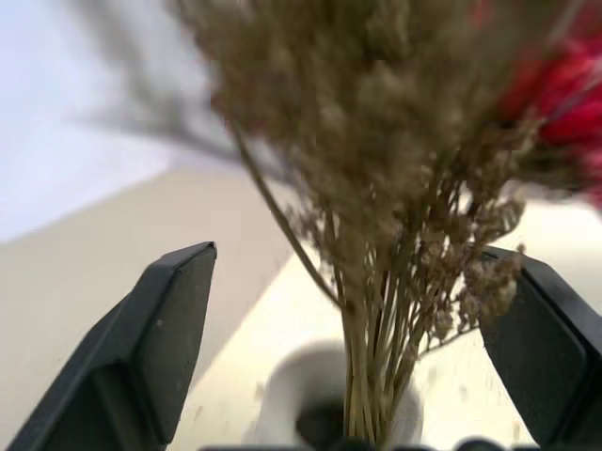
From the camera, how far is the spot at pixel x=464, y=314? In cm, please. No need to be exact.
8 cm.
between the spot at pixel x=463, y=241 and the stems at x=372, y=377 which is further from camera
The stems at x=372, y=377.
what is distance of the spot at pixel x=503, y=62 to the camera
In cm, please. No need to be exact.
6 cm.
Compared with the spot at pixel x=351, y=85, is the spot at pixel x=375, y=321 farther from the camera? Write 1 for yes and 0 for no.
1
Where along the depth axis is the spot at pixel x=348, y=219, counting from the camera? In cm, please. No need to be exact.
8 cm.
Tell me how far into the scene the spot at pixel x=170, y=429 sits, measured from the camera. In cm, please. No need to be exact.
7 cm.
